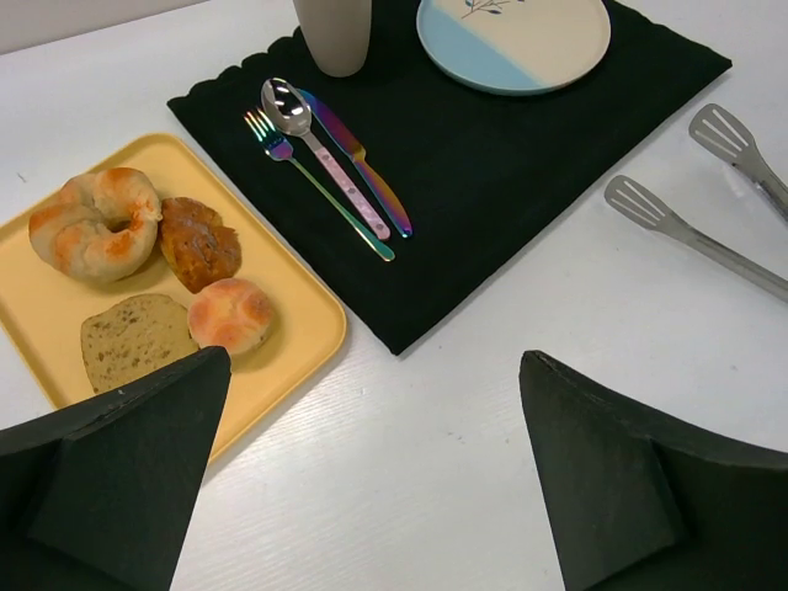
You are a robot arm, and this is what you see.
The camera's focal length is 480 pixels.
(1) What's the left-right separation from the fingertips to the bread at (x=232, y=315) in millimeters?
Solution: 113 mm left
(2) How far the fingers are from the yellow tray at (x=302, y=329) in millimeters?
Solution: 257 mm
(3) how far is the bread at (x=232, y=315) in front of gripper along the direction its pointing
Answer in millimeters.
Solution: 140 mm
